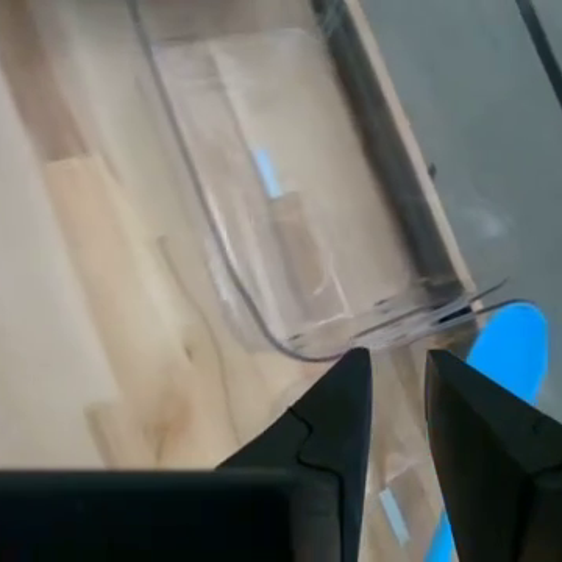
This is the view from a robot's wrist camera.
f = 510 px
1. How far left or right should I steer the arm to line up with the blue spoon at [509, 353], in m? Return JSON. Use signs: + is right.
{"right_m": 0.081}
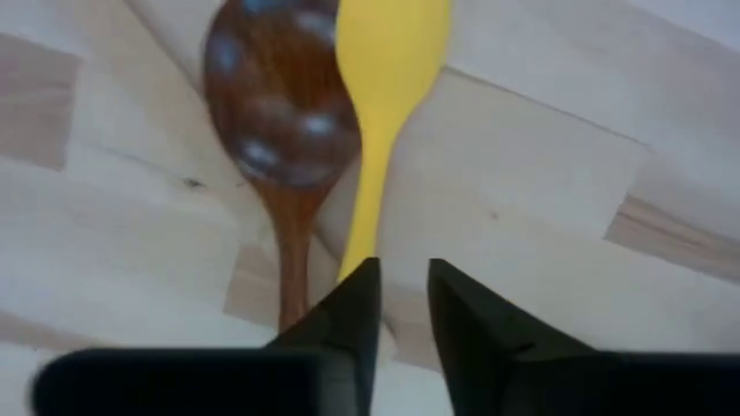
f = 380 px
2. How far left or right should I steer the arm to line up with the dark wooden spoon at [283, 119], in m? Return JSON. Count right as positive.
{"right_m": -0.041}
